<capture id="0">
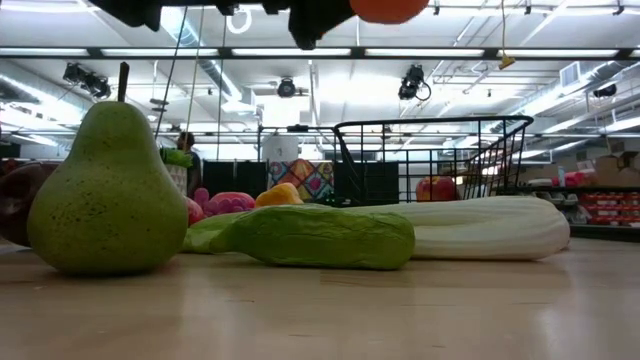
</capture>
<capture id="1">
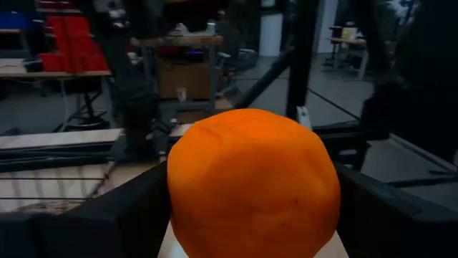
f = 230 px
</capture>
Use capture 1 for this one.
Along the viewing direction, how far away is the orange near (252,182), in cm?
8.2 centimetres
